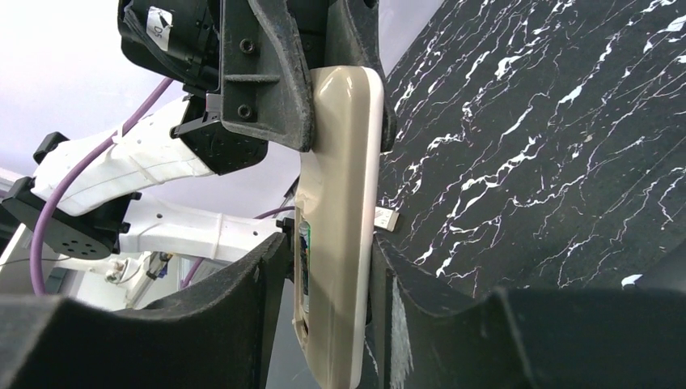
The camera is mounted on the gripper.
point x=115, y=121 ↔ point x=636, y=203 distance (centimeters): 76.3
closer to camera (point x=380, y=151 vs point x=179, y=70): point x=380, y=151
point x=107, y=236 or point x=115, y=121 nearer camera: point x=107, y=236
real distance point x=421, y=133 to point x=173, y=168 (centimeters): 40.2
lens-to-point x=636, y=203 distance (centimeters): 33.2
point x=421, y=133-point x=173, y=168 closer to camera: point x=173, y=168
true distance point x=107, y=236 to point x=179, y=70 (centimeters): 25.8
